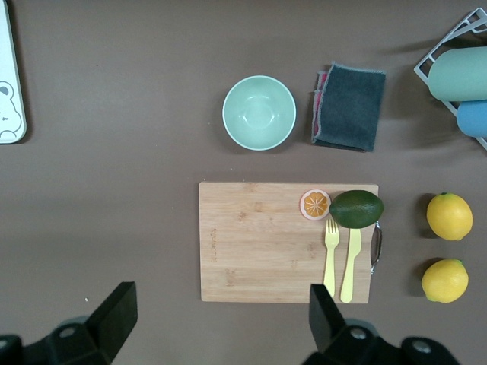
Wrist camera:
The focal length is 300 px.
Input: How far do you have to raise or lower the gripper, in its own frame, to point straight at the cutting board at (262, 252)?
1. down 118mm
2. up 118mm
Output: 1.
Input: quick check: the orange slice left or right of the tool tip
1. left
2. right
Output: 2.
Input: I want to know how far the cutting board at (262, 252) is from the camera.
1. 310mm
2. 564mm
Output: 2.
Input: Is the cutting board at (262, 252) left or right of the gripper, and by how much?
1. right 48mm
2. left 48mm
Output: 1.
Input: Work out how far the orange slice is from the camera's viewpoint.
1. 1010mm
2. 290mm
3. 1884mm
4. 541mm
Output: 4.
